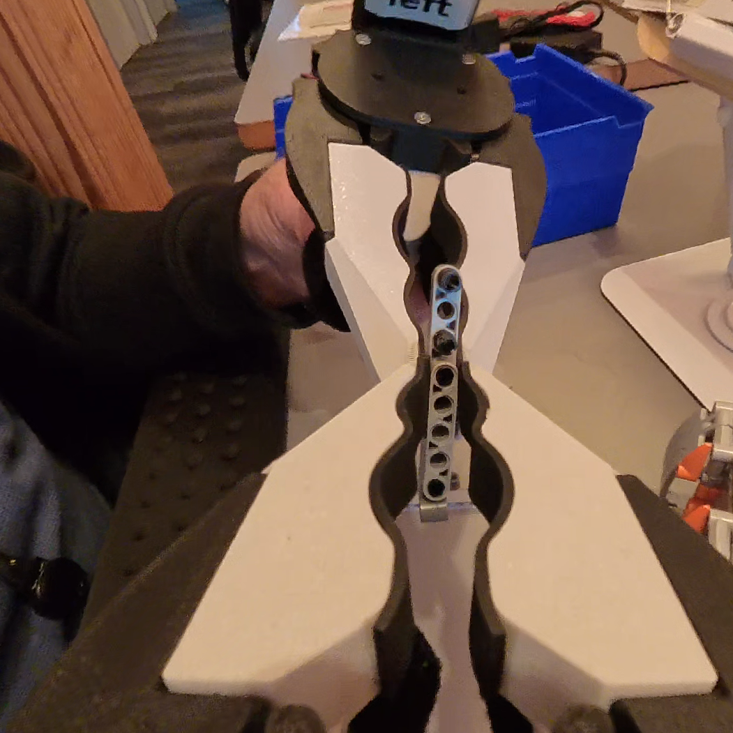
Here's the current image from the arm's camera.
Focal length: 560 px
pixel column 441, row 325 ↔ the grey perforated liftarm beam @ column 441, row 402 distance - 21 mm
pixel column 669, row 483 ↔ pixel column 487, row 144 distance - 162 mm
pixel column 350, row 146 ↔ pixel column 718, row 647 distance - 181 mm
